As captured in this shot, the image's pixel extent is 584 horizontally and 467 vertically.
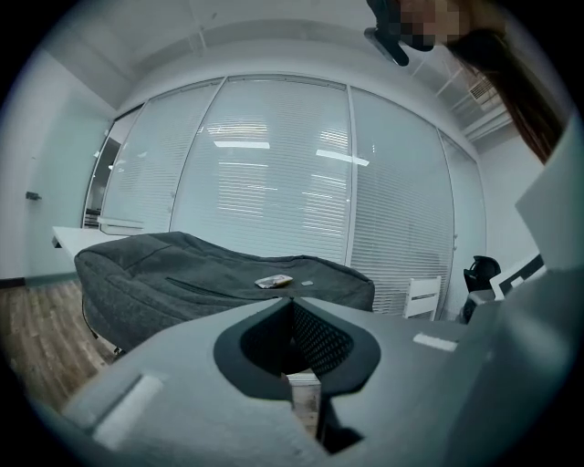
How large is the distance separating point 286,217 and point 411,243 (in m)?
0.877

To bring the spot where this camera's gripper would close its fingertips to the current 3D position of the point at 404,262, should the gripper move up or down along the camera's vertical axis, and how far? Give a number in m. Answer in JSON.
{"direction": "down", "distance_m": 0.160}

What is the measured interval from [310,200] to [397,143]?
2.964 ft

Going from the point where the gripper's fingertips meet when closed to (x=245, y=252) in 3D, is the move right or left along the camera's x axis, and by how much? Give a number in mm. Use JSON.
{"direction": "left", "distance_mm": 265}

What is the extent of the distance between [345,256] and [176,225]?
104.5 cm

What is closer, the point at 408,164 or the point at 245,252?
the point at 245,252

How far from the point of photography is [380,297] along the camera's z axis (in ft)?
2.460

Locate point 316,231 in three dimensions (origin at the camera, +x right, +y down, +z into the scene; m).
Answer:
(0.141, 0.000, 0.766)

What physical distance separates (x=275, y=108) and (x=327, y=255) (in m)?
1.079

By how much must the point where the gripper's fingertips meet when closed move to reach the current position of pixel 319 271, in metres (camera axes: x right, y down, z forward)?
(0.061, 0.044, 0.211)

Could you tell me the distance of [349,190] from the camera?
788mm

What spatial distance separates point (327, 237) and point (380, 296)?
1.785 feet

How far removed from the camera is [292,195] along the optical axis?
2.526ft

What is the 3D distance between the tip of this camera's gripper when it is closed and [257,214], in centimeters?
68.8

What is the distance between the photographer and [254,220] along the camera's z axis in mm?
752

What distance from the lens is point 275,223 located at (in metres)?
0.757

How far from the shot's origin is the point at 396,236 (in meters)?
0.777

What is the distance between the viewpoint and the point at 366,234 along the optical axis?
2.512 feet

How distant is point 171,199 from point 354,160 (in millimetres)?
1217

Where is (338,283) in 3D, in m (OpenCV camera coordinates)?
(0.095, 0.104, 0.257)

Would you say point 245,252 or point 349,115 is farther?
point 349,115

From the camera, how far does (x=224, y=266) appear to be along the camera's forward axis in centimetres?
27.0

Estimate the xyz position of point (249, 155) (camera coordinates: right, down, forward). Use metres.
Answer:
(-0.257, -0.469, 0.769)

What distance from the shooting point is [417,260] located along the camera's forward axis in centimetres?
77.8
